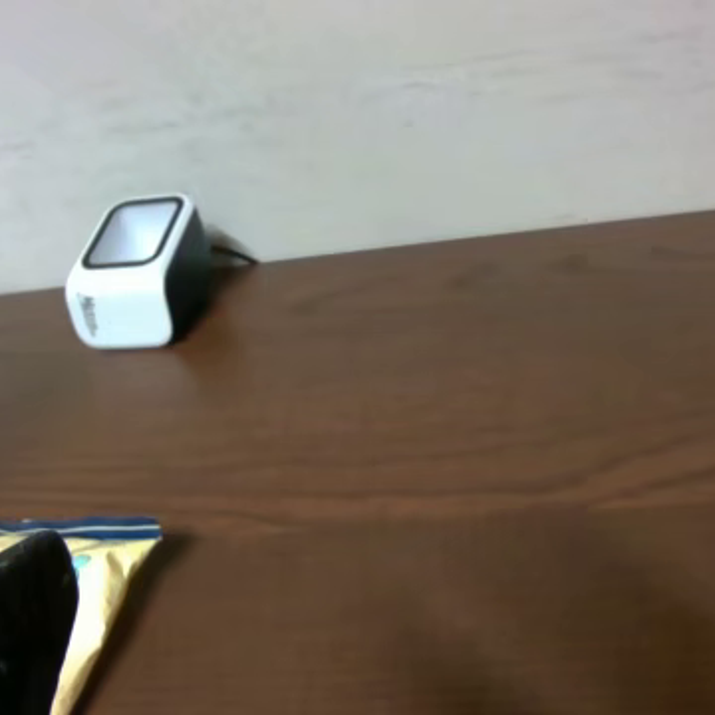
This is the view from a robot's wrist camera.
what's the side-to-side gap from the fingers to the yellow snack packet seen at (112, 543)
Report lengths in inches. Return JSON. Use signs: + is right. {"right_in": -5.2}
Would a 13 in advance of the TCP along its approach vector fall short of the yellow snack packet seen at (112, 543)? Return JSON. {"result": false}
